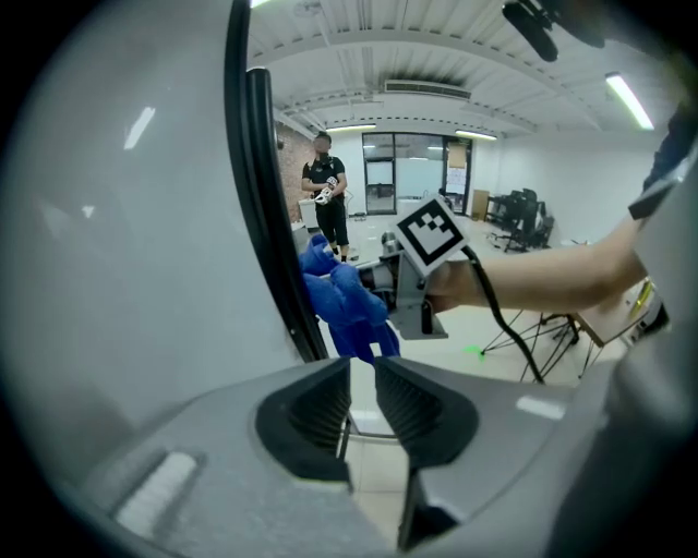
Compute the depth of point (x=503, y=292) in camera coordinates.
5.9 in
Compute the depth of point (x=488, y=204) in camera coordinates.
158.8 in
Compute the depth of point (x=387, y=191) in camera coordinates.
186.6 in
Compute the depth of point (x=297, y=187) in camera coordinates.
125.6 in
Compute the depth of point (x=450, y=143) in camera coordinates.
146.4 in
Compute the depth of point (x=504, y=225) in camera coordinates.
137.9 in
